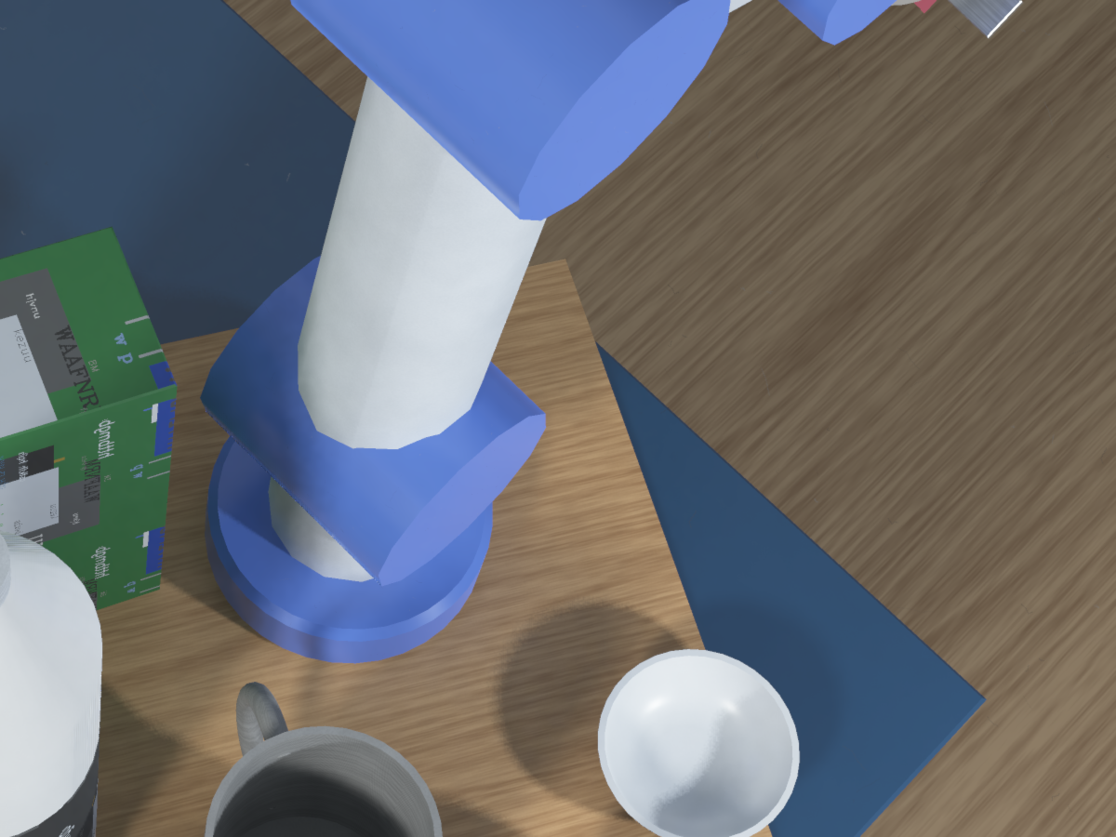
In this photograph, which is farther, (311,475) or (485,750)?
(485,750)

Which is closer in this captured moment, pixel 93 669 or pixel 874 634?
pixel 93 669

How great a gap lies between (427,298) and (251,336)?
0.439 feet

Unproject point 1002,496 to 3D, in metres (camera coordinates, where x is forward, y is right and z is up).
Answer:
(2.049, 0.340, -0.059)

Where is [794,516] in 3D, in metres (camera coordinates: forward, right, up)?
(2.013, 0.178, -0.074)

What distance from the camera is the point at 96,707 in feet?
3.007

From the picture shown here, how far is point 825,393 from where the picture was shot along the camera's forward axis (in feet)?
6.764

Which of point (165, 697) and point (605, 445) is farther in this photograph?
point (605, 445)

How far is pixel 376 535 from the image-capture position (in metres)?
1.027

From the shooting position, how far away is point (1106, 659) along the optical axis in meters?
2.005

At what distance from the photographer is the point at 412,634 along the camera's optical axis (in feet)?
3.743

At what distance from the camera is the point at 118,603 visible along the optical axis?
1.151 m

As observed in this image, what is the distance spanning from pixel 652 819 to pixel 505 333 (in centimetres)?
24.2

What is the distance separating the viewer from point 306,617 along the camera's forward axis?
3.692 feet

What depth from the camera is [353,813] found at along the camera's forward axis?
1.102 m

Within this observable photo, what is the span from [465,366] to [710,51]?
0.179m

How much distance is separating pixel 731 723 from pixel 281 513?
8.61 inches
